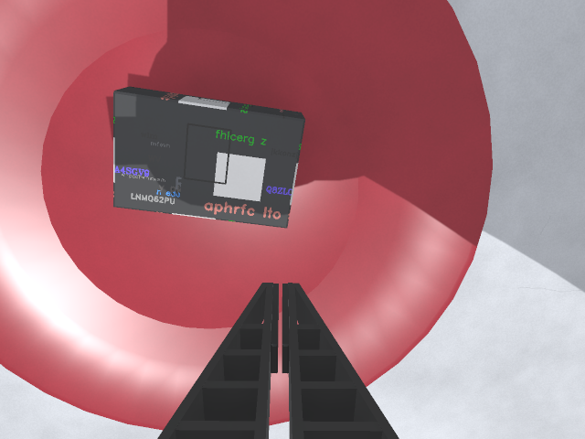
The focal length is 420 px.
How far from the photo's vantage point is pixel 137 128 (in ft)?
0.53

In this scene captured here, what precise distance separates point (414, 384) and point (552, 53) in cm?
18.5

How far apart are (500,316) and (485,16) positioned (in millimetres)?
153

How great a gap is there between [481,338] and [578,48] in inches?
5.99

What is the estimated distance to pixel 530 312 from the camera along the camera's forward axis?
0.23 meters

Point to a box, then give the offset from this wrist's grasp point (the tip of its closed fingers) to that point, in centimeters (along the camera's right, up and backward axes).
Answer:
(204, 156), offset (-3.1, 4.7, -4.0)

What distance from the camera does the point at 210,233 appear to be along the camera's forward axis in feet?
0.66

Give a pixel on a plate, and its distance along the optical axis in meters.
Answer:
(172,280), 0.209 meters

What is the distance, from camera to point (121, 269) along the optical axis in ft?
0.67

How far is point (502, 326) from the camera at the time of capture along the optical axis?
237 millimetres

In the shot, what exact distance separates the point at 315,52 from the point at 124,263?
131mm

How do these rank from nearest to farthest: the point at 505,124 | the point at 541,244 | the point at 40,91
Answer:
the point at 40,91
the point at 505,124
the point at 541,244

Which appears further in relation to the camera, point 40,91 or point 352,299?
point 352,299

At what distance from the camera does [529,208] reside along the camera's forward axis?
211mm

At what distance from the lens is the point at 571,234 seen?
8.58 inches

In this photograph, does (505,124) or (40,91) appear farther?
(505,124)

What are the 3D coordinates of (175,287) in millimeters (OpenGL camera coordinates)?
(-59, -34, -211)

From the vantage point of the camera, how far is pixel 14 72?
0.17m

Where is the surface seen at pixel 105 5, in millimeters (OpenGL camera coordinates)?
(-71, 81, -159)
